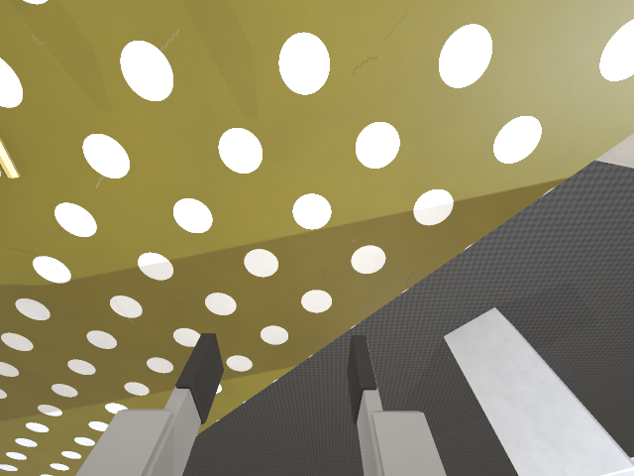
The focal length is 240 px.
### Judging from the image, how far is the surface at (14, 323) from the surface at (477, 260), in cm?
Around 148.4 centimeters.

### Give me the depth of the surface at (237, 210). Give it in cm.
Close to 13.2 centimeters.

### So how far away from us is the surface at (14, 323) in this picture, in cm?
Around 17.5 centimeters.

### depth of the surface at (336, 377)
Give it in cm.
The surface at (336, 377) sits about 172.5 centimeters away.

